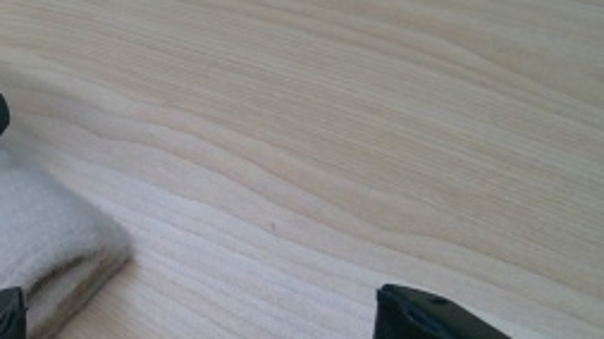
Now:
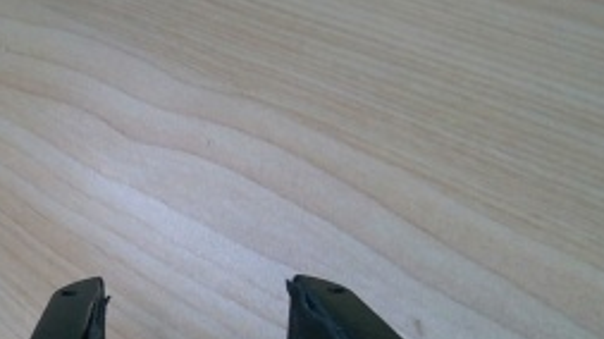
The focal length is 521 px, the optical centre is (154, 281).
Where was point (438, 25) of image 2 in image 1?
[291, 55]
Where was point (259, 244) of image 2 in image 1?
[183, 192]
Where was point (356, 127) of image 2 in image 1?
[240, 120]
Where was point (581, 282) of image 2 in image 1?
[362, 195]
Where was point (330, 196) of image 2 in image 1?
[225, 161]
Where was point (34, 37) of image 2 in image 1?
[31, 76]
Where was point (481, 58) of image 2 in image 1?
[315, 74]
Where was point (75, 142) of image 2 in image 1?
[65, 141]
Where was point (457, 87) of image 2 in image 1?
[300, 92]
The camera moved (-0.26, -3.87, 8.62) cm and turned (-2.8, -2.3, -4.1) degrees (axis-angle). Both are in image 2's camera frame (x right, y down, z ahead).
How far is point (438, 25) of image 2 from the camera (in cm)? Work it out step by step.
Match in image 1: (291, 55)
Lens distortion: small
Corrected for the turn = (291, 55) rotated by (2.8, 2.3, 4.1) degrees = (334, 33)
Shift in x = 334 - 438 = -104 px
Pixels from centre = 334 - 154 = 180 px
Depth = (focal length * move right - pixels from centre * move ahead) / shift = (521 * (-0.26) - 180 * 8.62) / (-104) = (-135.46 - 1551.6) / (-104) = -1687.06 / (-104) = 16.2 cm
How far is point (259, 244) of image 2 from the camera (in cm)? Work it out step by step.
Match in image 1: (183, 192)
Lens distortion: small
Corrected for the turn = (183, 192) rotated by (2.8, 2.3, 4.1) degrees = (212, 168)
Shift in y = 168 - 244 = -76 px
Pixels from centre = 168 - 281 = -113 px
Depth = (focal length * move down - pixels from centre * move ahead) / shift = (521 * (-3.87) - (-113) * 8.62) / (-76) = (-2016.27 - (-974.06)) / (-76) = -1042.21 / (-76) = 13.7 cm
